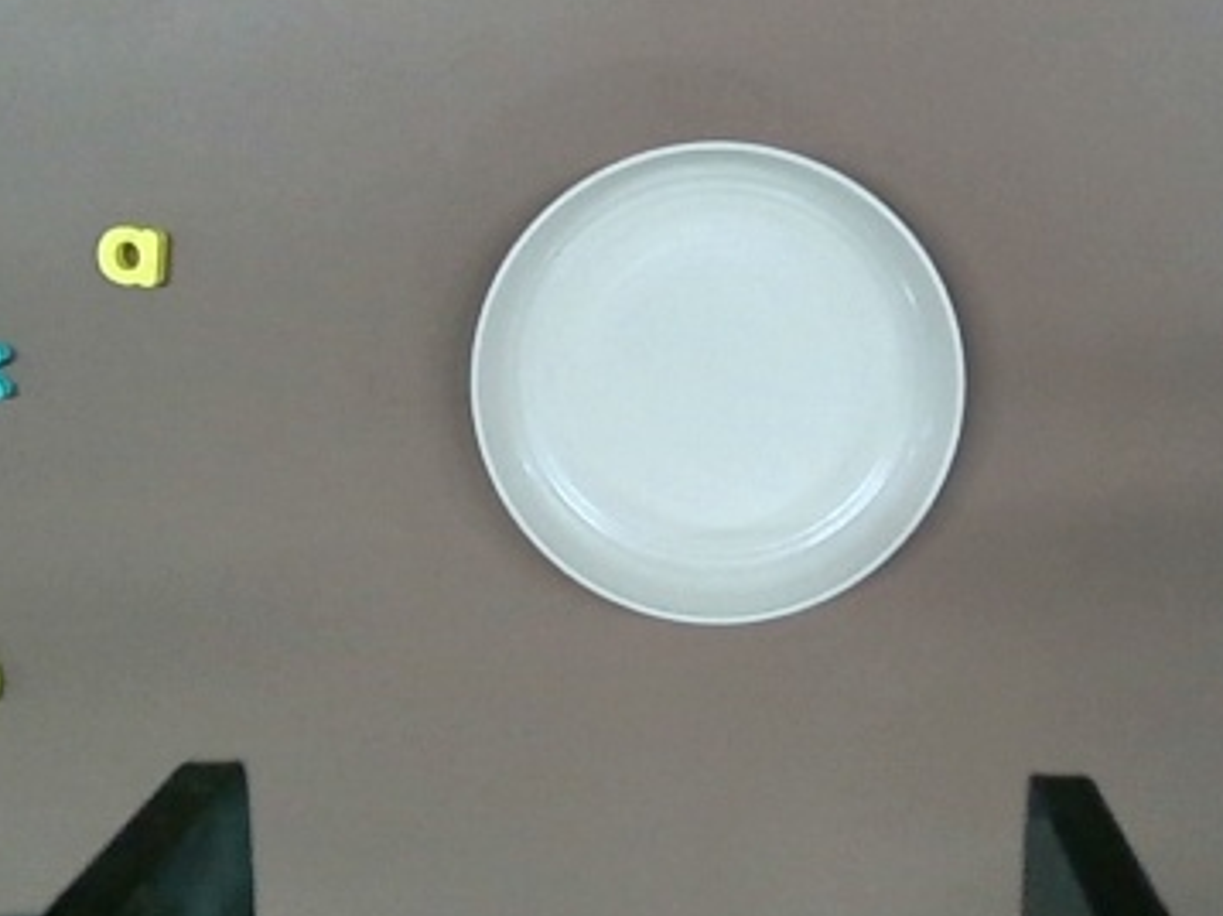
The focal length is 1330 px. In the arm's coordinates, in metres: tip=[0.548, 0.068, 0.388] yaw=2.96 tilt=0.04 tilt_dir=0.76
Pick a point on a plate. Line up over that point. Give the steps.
Plate: pixel (715, 364)
Where the gripper would land: (725, 321)
Gap right in the picture: about -0.005 m
Gap up in the picture: about -0.018 m
Picture right, in the arm's axes = (cos(yaw), sin(yaw)) = (cos(2.96), sin(2.96)) = (-0.984, 0.181)
Picture up, in the arm's axes = (-sin(yaw), cos(yaw)) = (-0.181, -0.984)
Move = gap right * picture right + gap up * picture up = -0.005 * (-0.984, 0.181) + (-0.018) * (-0.181, -0.984) = (0.008, 0.017) m
Target = tip + move = (0.548, 0.068) + (0.008, 0.017) = (0.556, 0.085) m
Length of the move = sqrt(0.008^2 + 0.017^2) = 0.019 m
Lined up before the move (within 0.02 m)? 0.019 < 0.02, so yes
